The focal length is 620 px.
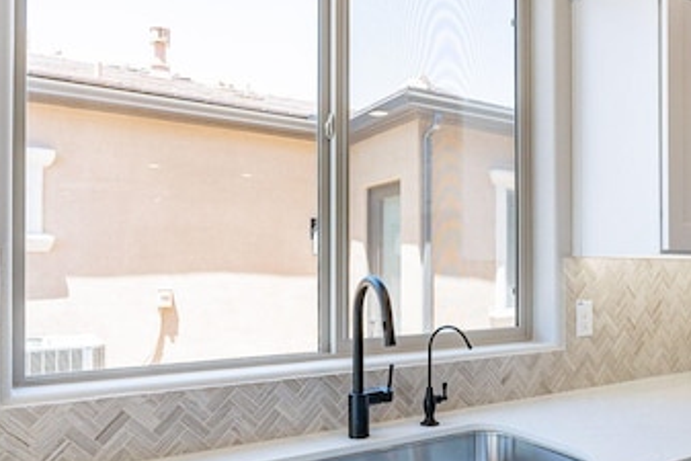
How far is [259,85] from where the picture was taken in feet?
5.63

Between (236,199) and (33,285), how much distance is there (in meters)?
0.49

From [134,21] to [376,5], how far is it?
660mm

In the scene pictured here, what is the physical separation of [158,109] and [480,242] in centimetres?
101

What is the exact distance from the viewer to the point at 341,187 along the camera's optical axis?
172 centimetres

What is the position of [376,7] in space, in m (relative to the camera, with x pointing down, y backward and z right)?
(-0.63, -1.87, 0.10)

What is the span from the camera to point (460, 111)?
200 centimetres

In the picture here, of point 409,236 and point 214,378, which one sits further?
point 409,236

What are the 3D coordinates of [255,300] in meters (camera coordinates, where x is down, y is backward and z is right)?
(0.19, -1.65, -0.23)

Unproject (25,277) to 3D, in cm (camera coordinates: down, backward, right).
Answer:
(11, -140, -65)

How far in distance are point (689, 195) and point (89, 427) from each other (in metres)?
1.67

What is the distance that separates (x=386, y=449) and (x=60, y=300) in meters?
0.79

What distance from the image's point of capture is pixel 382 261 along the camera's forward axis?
1.80m

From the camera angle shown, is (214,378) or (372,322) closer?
(214,378)

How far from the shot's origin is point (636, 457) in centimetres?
117

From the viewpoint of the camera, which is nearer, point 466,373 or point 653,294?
point 466,373

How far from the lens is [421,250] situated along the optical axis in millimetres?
1870

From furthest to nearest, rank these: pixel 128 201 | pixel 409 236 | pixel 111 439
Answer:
pixel 409 236 > pixel 128 201 > pixel 111 439

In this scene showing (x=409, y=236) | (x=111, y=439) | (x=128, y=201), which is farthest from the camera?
(x=409, y=236)

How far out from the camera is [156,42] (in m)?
1.62

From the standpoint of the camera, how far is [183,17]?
5.43ft

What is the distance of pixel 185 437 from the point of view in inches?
54.1

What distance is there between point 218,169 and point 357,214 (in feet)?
1.26
